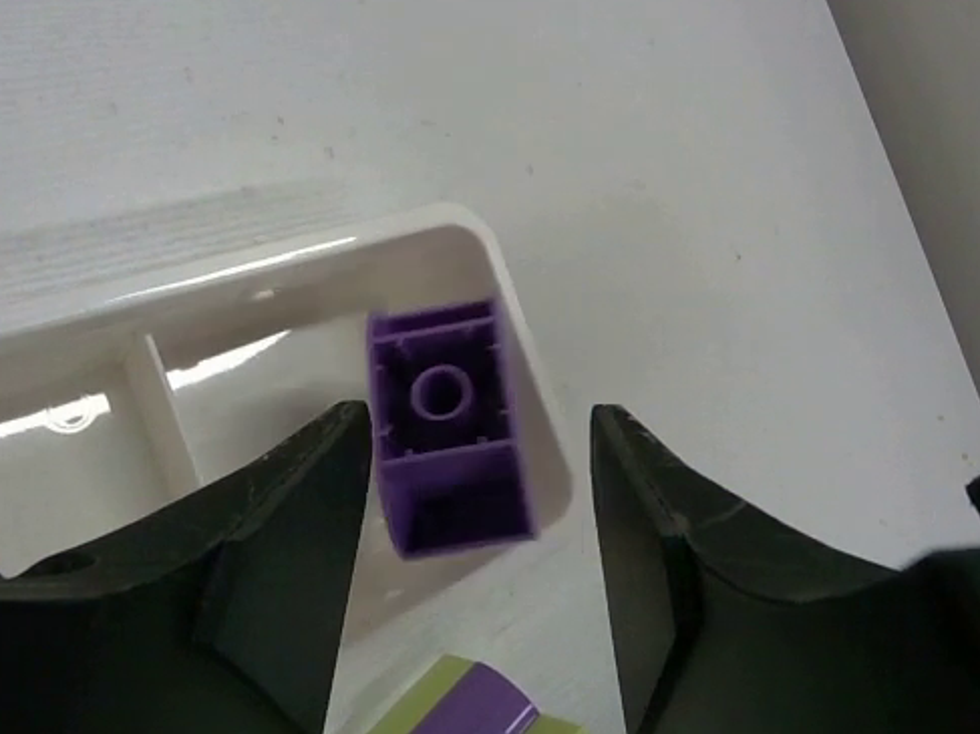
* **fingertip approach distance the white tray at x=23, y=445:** 2.0 cm
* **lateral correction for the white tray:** left
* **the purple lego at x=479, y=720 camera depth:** 22.0 cm
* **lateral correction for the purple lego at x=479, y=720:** 0.6 cm left
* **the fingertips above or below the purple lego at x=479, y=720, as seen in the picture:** above
